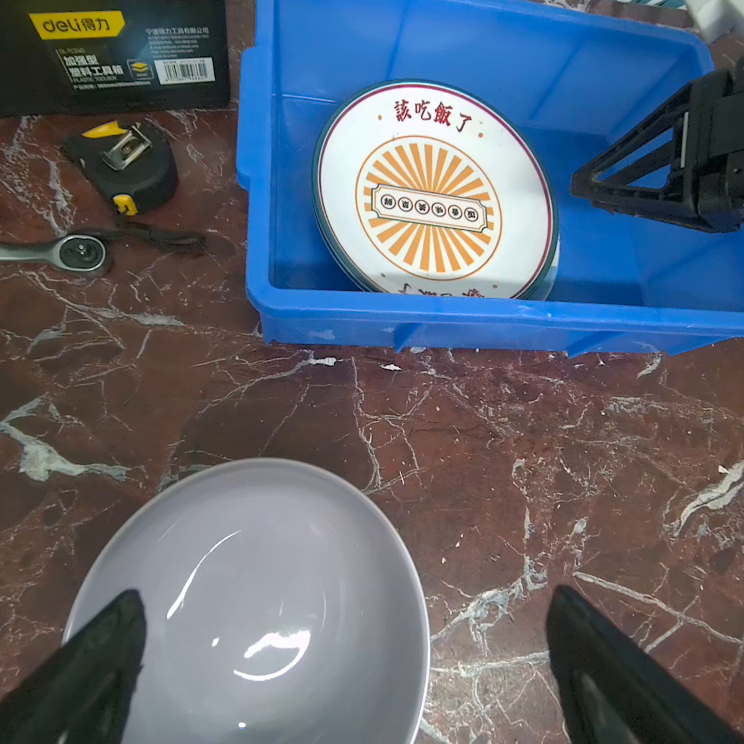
After a vertical flip (top swapped with bottom), which half of the image would the tape measure near column 126, row 165 be in, right or left?
1. right 2. left
2.
After a pan to centre the tape measure near column 126, row 165 that goes twice as far as needed, on which side of centre does the tape measure near column 126, row 165 end up, left or right?
1. right 2. left
1.
